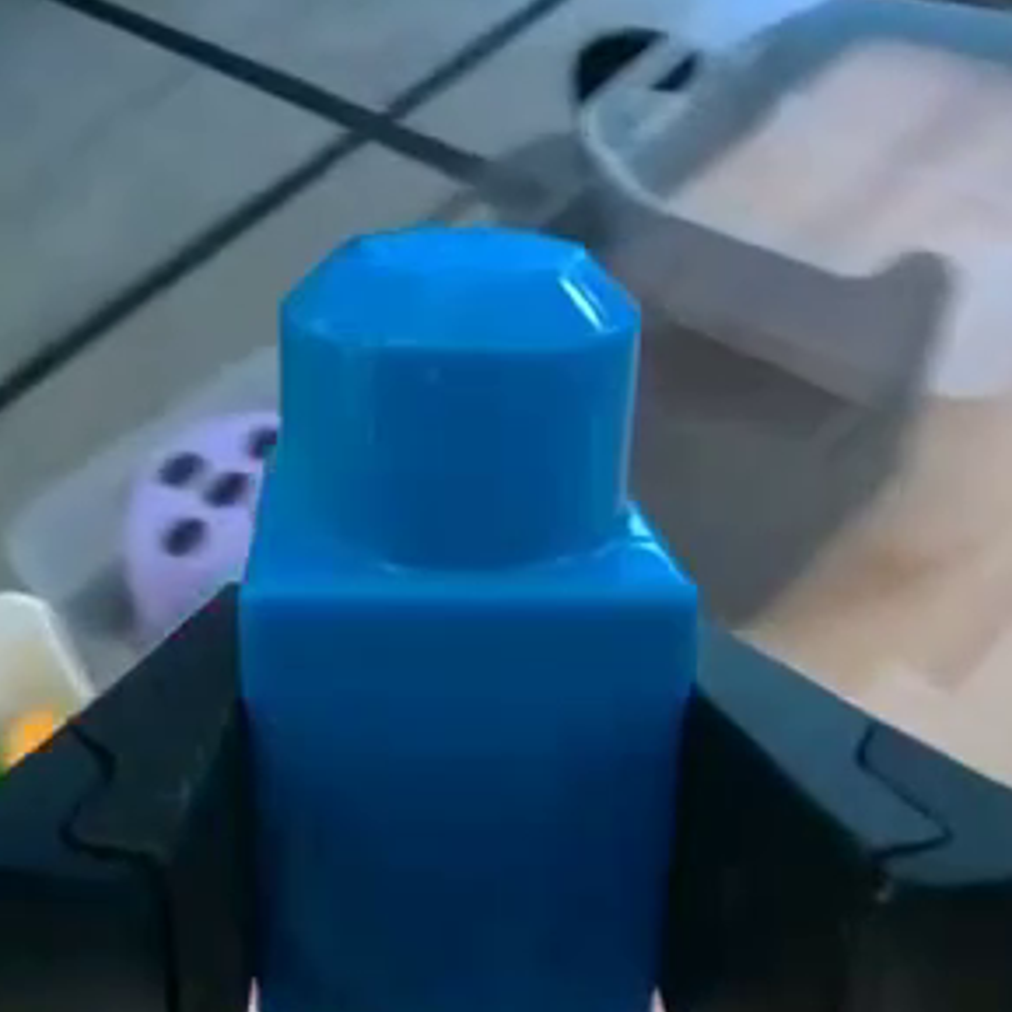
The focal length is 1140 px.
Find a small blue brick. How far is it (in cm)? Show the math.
Pixel: (467, 604)
Edges: (243, 632), (695, 632)
Span in pixels = 695 - 243 = 452 px
Physical span: about 3.2 cm
Depth = focal length * physical span / span in pixels = 1140 * 3.2 / 452 = 8.1 cm
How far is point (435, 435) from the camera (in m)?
0.08
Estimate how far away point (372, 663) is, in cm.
8.0
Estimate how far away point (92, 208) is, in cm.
241.3
